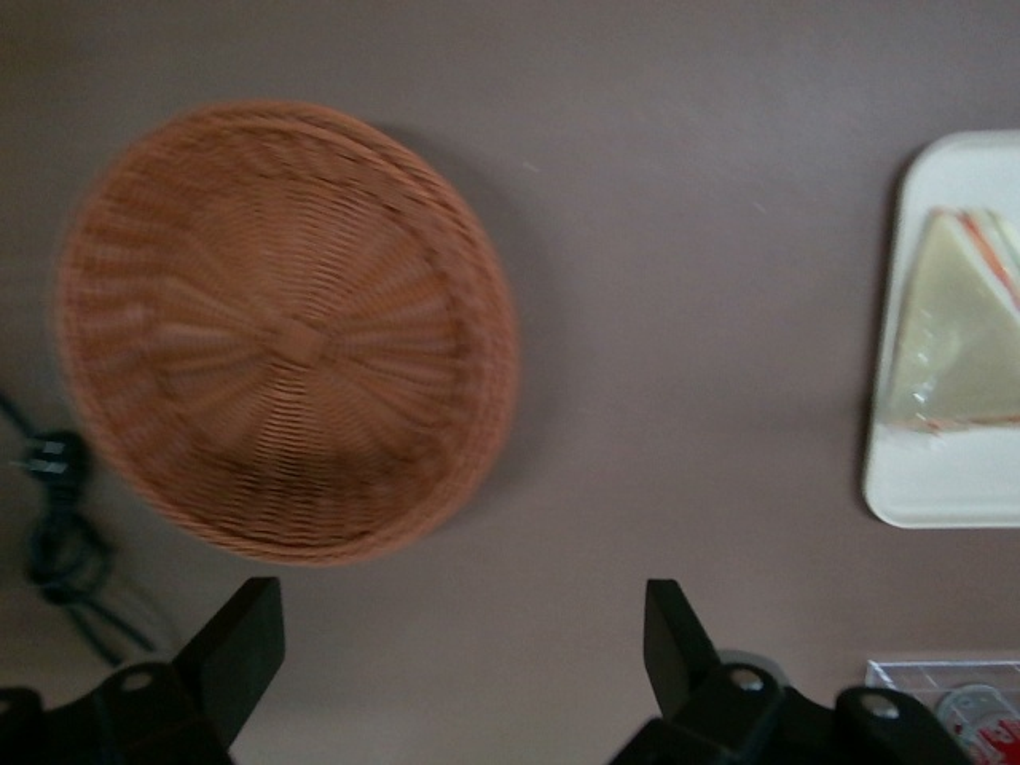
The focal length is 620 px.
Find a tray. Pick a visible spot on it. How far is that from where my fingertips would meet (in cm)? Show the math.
Where the fingertips would meet: at (468, 588), depth ≈ 16.3 cm
Tray: at (939, 478), depth ≈ 44.4 cm
Ahead = object depth - fingertip depth = 44.4 - 16.3 = 28.1 cm
Right of the fingertips ≈ 32.0 cm
Down from the fingertips ≈ 1.1 cm
Total distance = √(ahead² + right² + down²) = √(28.1² + 32.0² + 1.1²) = 42.6 cm
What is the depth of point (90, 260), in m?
0.381
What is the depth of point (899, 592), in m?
0.471
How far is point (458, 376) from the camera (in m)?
0.422
